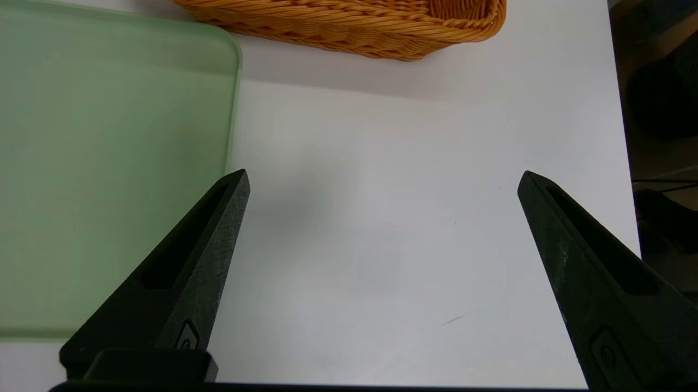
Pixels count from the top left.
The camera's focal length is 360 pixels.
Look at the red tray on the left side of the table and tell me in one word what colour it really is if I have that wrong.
Green
Point x=299, y=21 — depth in inches?
11.3
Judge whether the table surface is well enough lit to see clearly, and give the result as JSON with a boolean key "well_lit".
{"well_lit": true}
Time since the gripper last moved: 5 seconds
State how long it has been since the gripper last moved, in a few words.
5 seconds
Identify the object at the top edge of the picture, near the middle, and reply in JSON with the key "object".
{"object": "wicker basket"}
I'd like to know the distance between point x=417, y=212 and the orange basket at pixel x=360, y=26. In inches, please.
6.3
